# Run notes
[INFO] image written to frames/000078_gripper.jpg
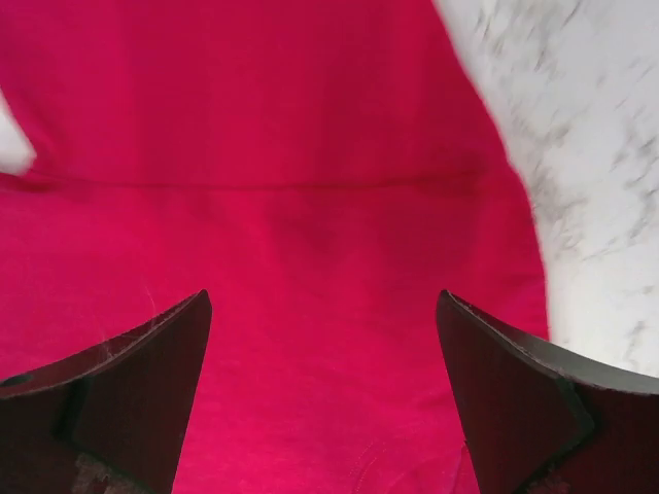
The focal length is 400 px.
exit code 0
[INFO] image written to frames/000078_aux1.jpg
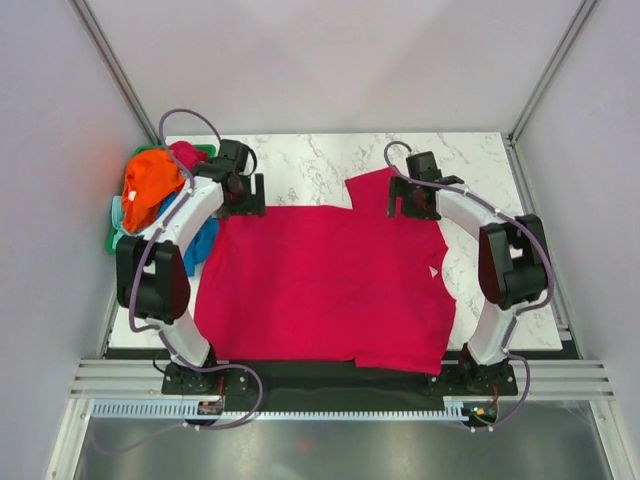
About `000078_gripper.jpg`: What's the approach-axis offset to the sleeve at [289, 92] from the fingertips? 8.1cm
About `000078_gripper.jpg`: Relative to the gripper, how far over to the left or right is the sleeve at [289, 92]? 1.4cm left
